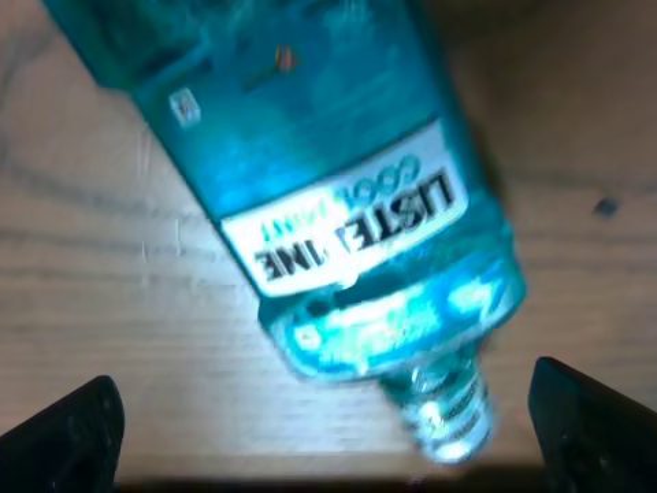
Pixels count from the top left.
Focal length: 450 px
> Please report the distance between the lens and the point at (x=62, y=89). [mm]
Roughly 124 millimetres
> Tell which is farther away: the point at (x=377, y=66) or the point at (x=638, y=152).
The point at (x=638, y=152)
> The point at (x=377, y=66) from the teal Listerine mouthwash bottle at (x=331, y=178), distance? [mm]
Roughly 25 millimetres
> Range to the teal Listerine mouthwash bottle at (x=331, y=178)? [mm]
Roughly 98 millimetres
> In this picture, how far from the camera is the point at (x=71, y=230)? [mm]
Roughly 143 millimetres
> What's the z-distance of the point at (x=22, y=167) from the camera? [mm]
Roughly 134 millimetres
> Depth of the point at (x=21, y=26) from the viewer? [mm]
Roughly 117 millimetres
